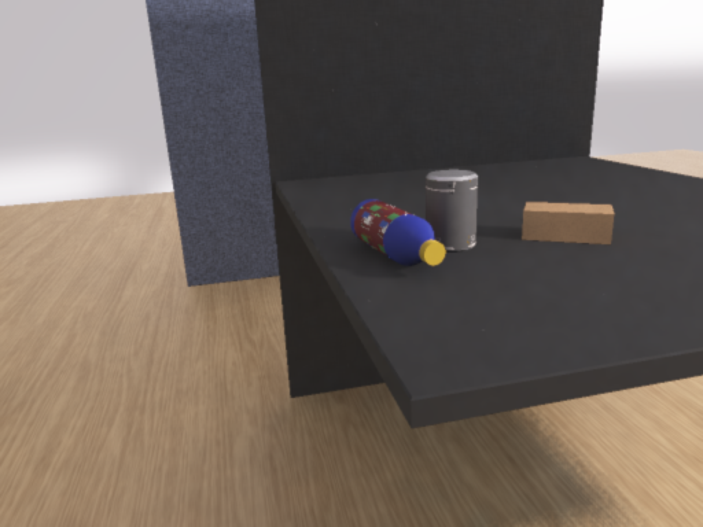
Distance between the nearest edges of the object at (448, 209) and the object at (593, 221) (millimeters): 76
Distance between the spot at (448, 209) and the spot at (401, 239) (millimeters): 105
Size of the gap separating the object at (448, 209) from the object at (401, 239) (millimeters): 23
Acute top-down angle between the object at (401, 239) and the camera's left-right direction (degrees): 68
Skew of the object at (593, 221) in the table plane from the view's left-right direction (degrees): 21
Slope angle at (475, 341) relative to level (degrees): 0
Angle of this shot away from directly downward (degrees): 72
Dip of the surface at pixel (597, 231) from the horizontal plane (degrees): 90
